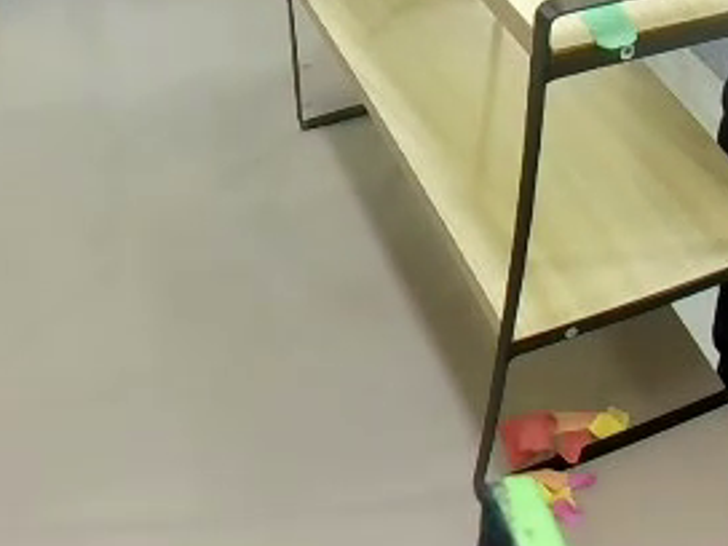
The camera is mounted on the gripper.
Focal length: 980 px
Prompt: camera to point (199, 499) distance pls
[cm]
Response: Roughly 62.2 cm.

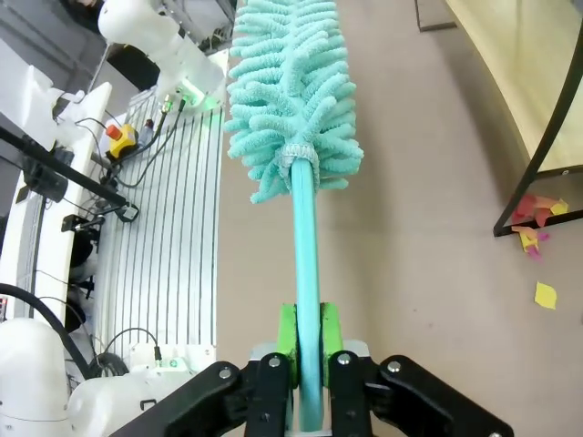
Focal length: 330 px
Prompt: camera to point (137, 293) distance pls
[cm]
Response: Roughly 76.6 cm.

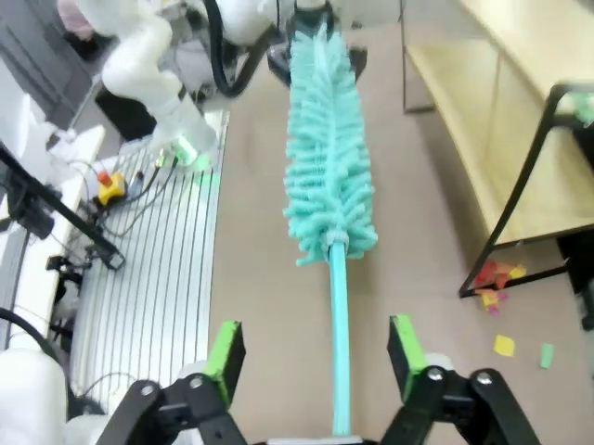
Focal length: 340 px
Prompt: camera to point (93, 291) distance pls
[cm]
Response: Roughly 84.5 cm.

